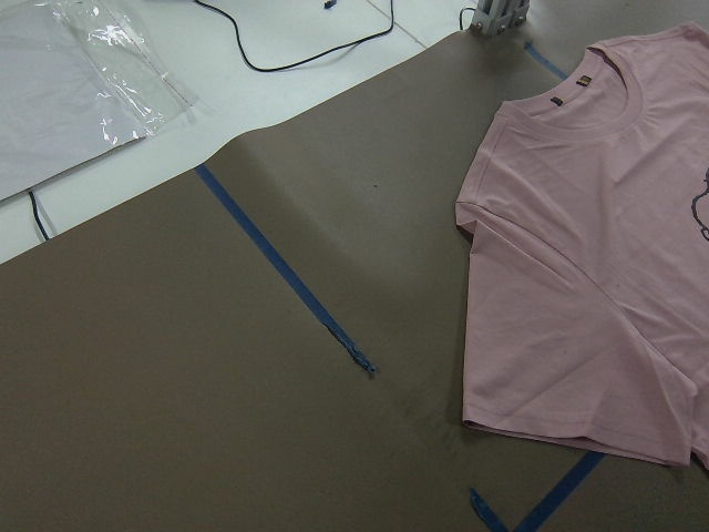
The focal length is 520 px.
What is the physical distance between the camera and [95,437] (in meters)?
0.357

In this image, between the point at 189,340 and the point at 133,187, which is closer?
the point at 189,340

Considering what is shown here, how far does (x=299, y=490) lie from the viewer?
35.0cm

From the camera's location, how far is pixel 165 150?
62.1 centimetres

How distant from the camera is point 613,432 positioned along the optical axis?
1.258 feet

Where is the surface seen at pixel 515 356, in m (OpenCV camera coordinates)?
(0.127, 0.069, 0.409)

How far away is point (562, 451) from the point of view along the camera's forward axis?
1.235ft

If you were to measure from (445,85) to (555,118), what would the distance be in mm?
121

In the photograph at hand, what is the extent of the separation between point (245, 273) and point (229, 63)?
404 millimetres

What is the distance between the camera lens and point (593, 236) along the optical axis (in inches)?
18.64

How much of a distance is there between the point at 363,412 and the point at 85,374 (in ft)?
0.677

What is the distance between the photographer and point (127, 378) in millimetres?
379

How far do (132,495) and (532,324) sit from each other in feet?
1.059

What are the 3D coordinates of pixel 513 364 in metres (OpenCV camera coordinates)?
(0.124, 0.075, 0.405)

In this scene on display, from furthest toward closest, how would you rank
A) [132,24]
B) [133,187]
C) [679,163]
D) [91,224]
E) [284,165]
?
[132,24] > [133,187] > [679,163] > [284,165] > [91,224]

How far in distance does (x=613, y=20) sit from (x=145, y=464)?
2.317 feet

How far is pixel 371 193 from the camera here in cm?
48.0

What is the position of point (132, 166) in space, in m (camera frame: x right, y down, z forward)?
(-0.261, -0.120, 0.604)

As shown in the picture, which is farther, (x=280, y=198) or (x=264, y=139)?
(x=264, y=139)

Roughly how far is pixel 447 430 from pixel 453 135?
29.5 centimetres

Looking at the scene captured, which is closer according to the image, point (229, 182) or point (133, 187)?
point (229, 182)

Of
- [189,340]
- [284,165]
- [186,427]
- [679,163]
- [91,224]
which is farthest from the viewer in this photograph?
[679,163]

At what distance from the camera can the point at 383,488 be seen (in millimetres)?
355
